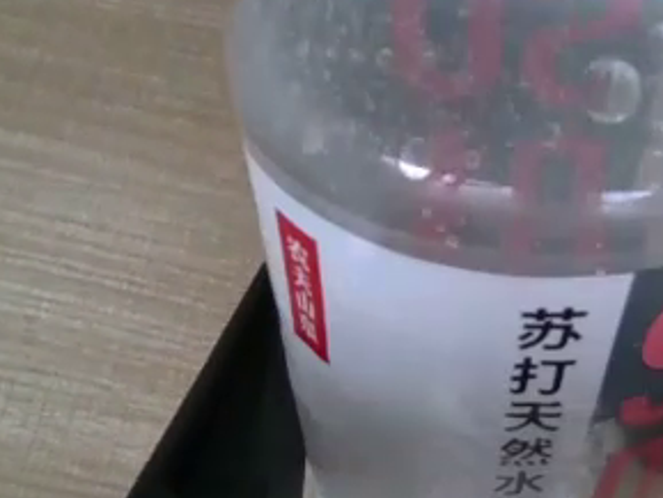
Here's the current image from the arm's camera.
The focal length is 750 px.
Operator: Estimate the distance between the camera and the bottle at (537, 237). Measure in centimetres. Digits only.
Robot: 5.9
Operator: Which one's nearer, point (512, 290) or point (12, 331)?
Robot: point (512, 290)
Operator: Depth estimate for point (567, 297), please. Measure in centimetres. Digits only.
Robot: 6.1
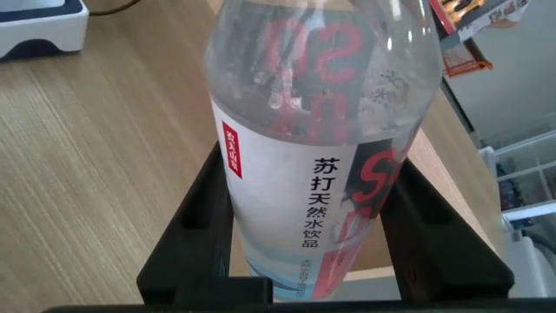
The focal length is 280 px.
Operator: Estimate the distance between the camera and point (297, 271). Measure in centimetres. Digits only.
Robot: 10.5
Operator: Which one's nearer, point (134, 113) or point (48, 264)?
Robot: point (48, 264)
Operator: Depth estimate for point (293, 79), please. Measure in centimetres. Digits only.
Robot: 6.1
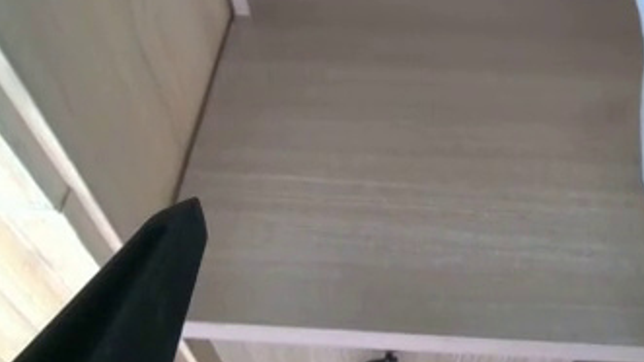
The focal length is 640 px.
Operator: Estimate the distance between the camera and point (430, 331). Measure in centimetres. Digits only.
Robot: 43.4
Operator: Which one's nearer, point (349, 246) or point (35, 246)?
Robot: point (35, 246)
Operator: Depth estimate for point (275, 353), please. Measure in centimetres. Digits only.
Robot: 51.4
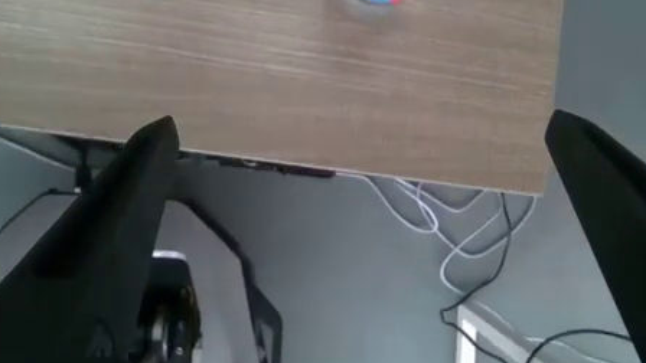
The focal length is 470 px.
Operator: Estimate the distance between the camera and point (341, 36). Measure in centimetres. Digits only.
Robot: 33.8
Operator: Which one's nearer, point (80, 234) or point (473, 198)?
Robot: point (80, 234)
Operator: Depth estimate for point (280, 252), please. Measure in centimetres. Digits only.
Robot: 107.5
